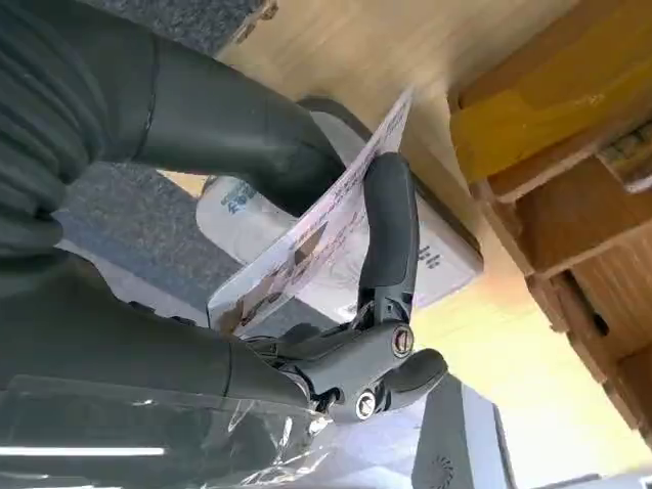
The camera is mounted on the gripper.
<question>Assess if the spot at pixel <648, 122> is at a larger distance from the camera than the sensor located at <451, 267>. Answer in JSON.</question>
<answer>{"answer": false}</answer>
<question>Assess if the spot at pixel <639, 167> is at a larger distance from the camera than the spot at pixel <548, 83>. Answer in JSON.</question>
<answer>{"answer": false}</answer>
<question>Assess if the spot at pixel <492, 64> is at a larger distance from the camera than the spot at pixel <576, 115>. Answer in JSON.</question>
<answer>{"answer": true}</answer>
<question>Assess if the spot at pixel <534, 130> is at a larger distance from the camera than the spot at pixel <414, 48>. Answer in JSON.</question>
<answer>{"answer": false}</answer>
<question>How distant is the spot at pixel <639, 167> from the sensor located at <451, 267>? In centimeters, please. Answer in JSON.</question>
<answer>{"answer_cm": 12.0}</answer>
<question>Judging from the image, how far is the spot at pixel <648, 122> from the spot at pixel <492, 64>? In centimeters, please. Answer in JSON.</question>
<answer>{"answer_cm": 7.5}</answer>
